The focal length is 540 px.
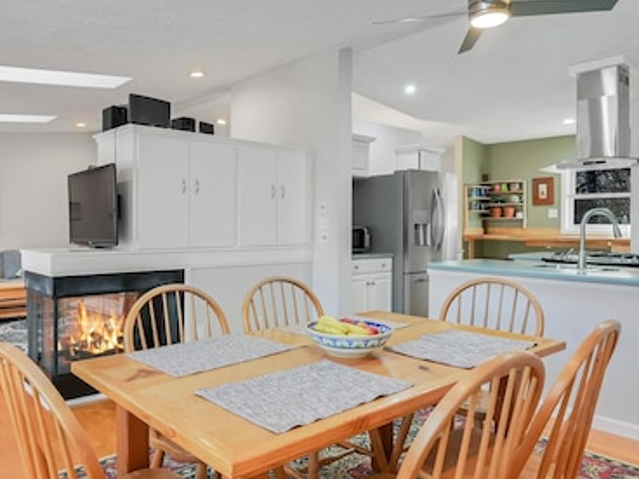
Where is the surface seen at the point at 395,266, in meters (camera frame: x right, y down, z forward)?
(0.71, 0.25, 5.52)

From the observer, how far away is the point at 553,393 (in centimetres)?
141

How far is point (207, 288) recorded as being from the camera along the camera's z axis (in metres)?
3.88

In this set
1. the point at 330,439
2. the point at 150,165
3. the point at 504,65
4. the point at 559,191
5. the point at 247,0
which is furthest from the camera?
the point at 559,191

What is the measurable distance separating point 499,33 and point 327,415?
341 centimetres

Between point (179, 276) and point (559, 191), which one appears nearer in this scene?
point (179, 276)

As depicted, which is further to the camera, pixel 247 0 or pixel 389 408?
pixel 247 0

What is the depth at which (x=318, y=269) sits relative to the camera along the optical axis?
14.4 ft

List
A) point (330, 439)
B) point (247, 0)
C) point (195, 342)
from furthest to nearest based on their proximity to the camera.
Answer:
point (247, 0)
point (195, 342)
point (330, 439)

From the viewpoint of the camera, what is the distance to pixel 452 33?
3.90 meters

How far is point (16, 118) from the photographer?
20.1ft

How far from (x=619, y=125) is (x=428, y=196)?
1.98 metres

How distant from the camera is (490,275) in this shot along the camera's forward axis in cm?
350

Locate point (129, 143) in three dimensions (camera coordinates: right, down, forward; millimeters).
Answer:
(-1269, -643, 3447)

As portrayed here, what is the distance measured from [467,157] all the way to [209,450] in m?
7.96

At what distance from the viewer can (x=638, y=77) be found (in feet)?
17.0

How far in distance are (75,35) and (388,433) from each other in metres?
3.06

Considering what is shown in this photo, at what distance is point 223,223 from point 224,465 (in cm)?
296

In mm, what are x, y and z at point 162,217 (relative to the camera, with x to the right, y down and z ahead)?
(-1079, -151, 3593)

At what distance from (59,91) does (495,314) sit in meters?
4.21

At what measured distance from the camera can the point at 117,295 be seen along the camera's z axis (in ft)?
11.3

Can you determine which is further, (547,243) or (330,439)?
(547,243)

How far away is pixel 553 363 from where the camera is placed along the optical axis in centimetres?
346
